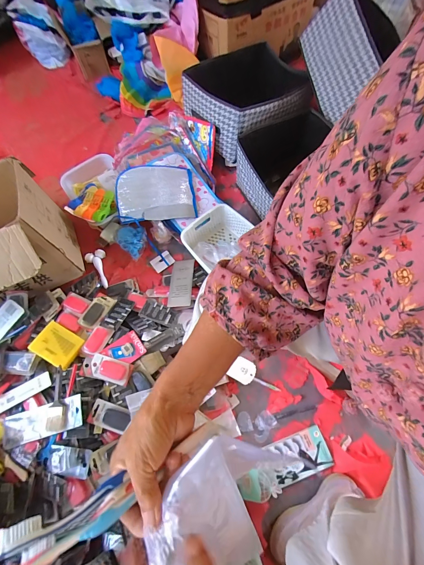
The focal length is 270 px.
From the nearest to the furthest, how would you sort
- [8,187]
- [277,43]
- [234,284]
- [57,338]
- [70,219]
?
[234,284] → [57,338] → [8,187] → [70,219] → [277,43]

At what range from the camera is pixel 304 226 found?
225 mm

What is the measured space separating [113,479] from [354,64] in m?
1.114

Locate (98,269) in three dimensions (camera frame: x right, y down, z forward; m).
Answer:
(-0.378, -0.042, 0.880)

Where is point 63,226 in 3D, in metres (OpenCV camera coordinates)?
(-0.477, -0.180, 0.854)

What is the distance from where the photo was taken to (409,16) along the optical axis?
3.142 ft

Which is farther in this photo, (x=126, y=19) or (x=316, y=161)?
(x=126, y=19)

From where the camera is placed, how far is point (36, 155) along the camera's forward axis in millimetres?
1086

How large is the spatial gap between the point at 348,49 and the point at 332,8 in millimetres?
187

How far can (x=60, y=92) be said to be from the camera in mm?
1202

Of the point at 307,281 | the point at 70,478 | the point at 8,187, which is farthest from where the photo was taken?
the point at 8,187

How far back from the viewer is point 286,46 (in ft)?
3.734

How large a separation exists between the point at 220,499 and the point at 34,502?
2.085ft

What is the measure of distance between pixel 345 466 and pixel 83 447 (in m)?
0.635

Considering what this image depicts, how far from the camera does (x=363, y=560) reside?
31.2 cm

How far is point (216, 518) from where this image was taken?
23.7 centimetres

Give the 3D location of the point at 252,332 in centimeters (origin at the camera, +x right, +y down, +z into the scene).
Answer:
(4.6, 5.7, 30.1)

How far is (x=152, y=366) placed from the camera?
718mm

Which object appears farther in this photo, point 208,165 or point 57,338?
point 208,165

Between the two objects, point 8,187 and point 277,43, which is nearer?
point 8,187

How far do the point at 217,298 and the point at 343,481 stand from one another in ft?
1.986

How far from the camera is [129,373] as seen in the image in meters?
0.694

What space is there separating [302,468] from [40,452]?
2.081 ft
